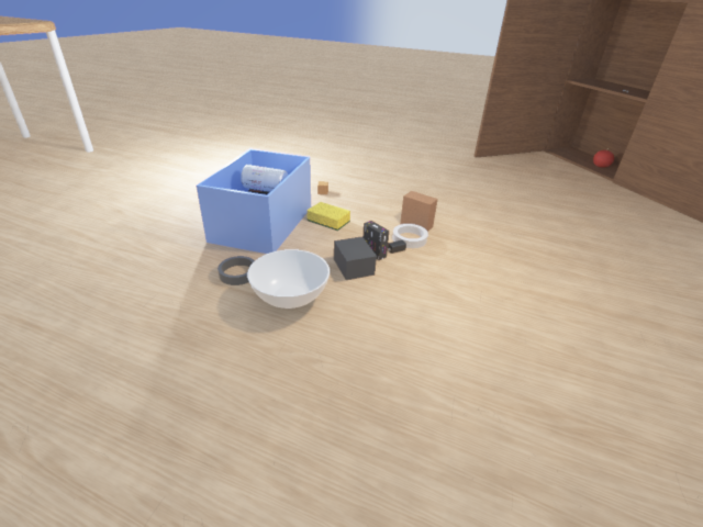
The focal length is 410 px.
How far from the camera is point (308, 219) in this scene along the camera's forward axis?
49.22 inches

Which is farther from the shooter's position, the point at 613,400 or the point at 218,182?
the point at 218,182

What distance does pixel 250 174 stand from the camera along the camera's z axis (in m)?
1.157

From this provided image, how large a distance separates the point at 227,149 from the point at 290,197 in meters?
0.776

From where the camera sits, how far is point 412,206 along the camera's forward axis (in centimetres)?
120.5

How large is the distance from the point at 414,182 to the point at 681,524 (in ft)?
3.921

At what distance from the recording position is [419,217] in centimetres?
120.9

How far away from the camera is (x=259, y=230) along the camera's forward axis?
106.0 centimetres

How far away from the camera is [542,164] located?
1.757 metres

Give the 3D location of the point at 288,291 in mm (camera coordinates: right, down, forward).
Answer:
(-148, 66, 960)

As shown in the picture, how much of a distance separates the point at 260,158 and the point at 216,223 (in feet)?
0.998

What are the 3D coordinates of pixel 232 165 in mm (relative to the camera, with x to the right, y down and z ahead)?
(-345, -284, 1182)

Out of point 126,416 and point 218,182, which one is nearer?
point 126,416

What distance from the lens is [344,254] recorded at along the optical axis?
3.285ft

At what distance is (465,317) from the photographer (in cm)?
91.3

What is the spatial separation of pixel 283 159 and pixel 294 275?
1.460 ft

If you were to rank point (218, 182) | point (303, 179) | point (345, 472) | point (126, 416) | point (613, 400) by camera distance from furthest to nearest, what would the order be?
point (303, 179) → point (218, 182) → point (613, 400) → point (126, 416) → point (345, 472)
